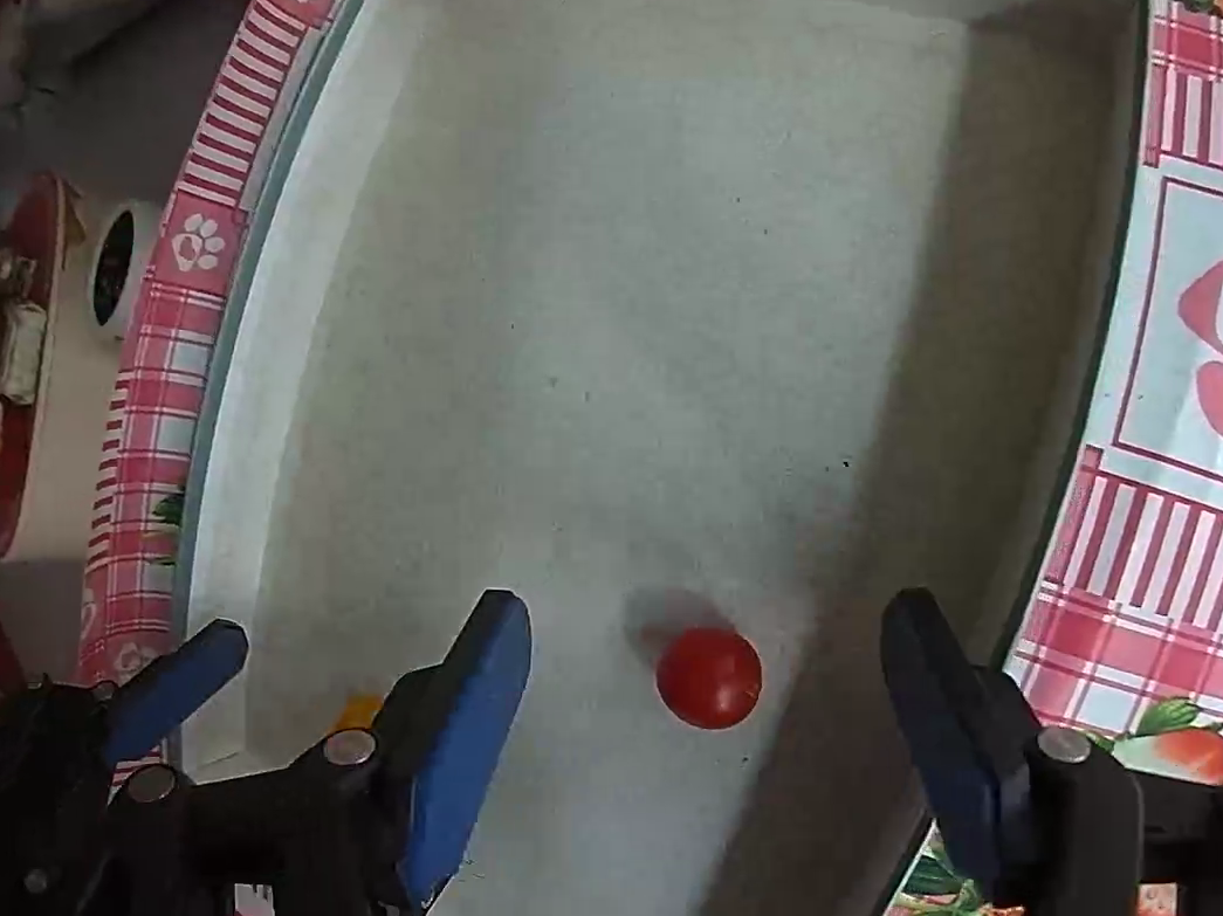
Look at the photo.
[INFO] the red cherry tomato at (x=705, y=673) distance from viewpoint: 5.5in.
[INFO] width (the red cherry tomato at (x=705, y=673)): 0.9in.
